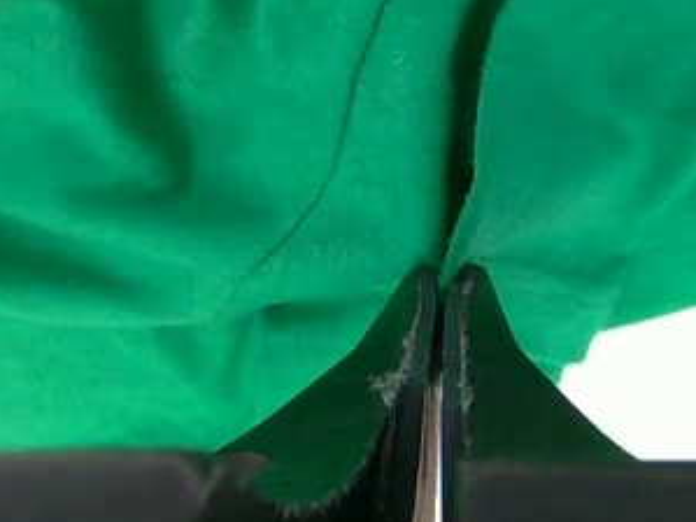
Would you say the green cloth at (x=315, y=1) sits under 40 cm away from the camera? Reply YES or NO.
YES
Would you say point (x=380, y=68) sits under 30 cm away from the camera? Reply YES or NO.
YES
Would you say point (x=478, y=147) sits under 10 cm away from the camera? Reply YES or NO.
NO
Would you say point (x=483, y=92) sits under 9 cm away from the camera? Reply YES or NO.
NO
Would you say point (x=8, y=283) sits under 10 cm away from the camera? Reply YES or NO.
NO
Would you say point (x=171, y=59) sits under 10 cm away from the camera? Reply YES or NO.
NO
